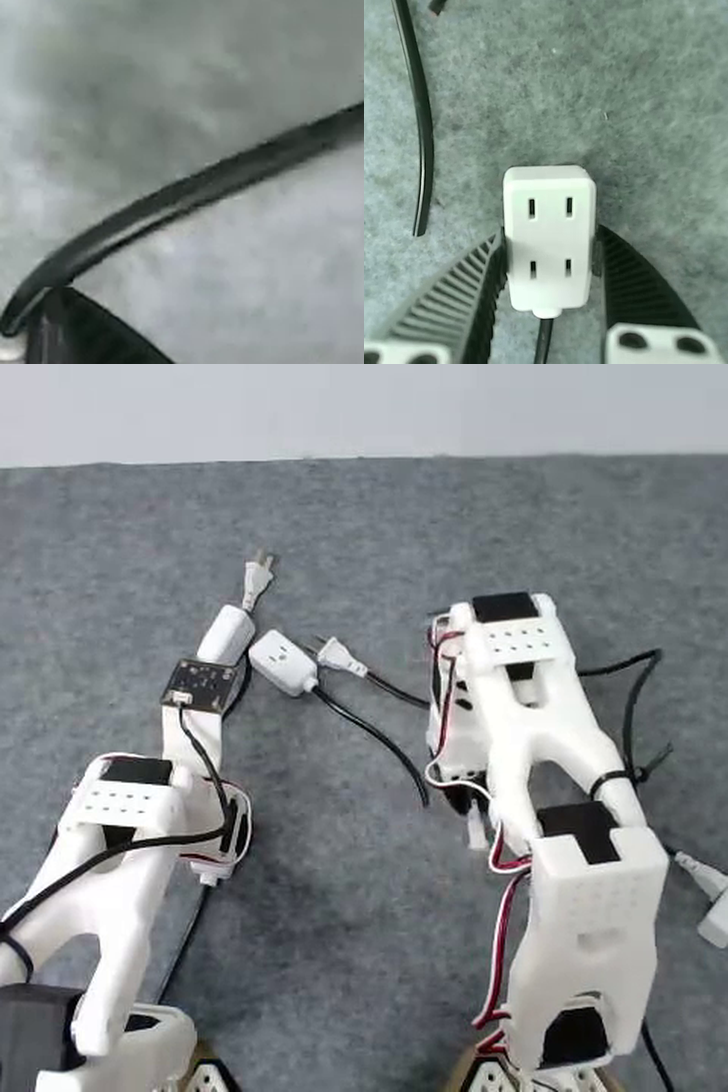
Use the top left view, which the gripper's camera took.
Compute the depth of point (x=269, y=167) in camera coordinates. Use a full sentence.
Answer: Point (x=269, y=167) has a depth from the camera of 0.139 m.
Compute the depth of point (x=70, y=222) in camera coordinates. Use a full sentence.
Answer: Point (x=70, y=222) has a depth from the camera of 0.145 m.
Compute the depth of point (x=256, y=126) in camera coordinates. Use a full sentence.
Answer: Point (x=256, y=126) has a depth from the camera of 0.134 m.
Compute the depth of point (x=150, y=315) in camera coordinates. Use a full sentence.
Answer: Point (x=150, y=315) has a depth from the camera of 0.162 m.
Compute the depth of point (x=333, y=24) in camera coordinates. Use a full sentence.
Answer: Point (x=333, y=24) has a depth from the camera of 0.123 m.
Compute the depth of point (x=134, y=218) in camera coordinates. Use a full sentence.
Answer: Point (x=134, y=218) has a depth from the camera of 0.145 m.
